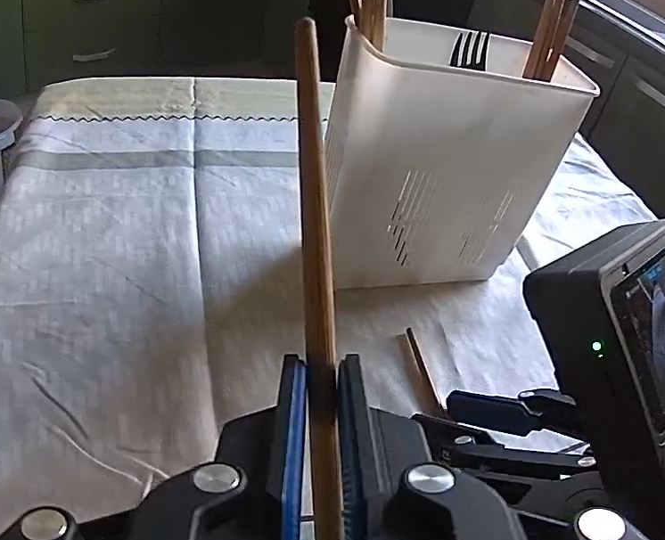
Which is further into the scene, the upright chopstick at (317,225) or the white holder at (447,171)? white holder
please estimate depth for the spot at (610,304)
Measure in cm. 14.4
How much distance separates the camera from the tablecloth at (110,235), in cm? 34.3
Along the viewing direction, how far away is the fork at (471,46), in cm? 30.2
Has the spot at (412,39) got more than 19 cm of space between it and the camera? Yep
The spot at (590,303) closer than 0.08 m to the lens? Nope
